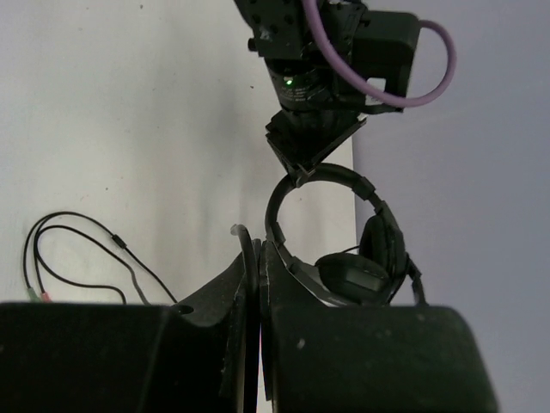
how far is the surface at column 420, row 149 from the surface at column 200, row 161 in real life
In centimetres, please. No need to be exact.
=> About 43 centimetres, straight-line.
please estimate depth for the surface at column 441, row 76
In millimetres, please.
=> Roughly 649 millimetres from the viewpoint.
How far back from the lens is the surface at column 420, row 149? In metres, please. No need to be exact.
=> Roughly 0.67 metres from the viewpoint.
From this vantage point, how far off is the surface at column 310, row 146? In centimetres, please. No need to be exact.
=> That's 36 centimetres.
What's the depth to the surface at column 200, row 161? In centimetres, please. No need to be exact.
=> 53 centimetres or so.
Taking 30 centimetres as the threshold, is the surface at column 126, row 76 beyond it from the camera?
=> Yep.
